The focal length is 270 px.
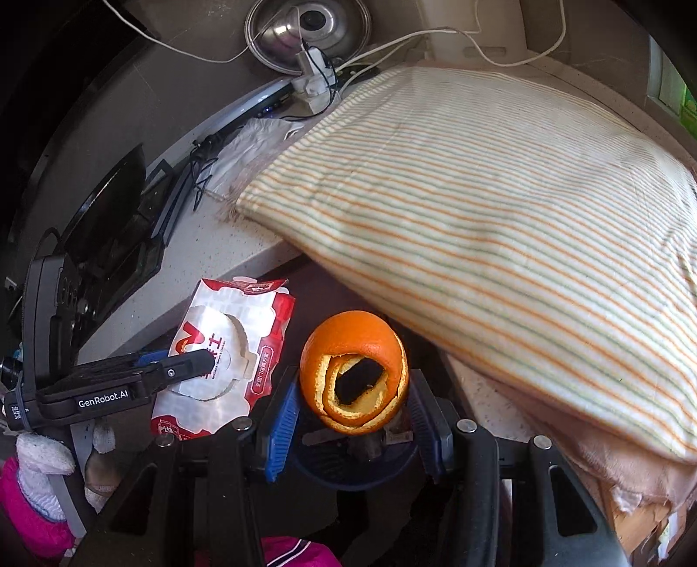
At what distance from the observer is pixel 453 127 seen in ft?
0.77

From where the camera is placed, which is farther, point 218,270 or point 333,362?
point 218,270

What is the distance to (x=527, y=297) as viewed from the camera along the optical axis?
0.13 meters

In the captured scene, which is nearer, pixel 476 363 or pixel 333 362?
pixel 333 362

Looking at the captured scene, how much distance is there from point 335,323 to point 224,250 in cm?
21.9

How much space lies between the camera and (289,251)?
261 millimetres

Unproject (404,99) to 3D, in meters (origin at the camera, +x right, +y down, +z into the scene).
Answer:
(0.075, -0.280, 0.288)

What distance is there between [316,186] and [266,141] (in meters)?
0.22

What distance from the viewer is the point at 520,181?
17.7 centimetres

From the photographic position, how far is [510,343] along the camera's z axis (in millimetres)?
126

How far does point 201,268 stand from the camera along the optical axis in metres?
0.27

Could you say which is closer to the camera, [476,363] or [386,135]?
[476,363]

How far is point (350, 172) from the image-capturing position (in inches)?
9.39

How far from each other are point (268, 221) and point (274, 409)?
203 mm

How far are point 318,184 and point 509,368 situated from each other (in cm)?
22.6

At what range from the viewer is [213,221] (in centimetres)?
30.7

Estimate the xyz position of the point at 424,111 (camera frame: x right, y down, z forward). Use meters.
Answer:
(0.092, -0.236, 0.262)

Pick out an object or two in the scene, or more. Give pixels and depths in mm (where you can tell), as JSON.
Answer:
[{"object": "striped cloth", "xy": [501, 209], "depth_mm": 169}, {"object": "orange peel", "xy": [355, 370]}, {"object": "dark blue bin", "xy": [348, 466], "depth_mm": 485}]
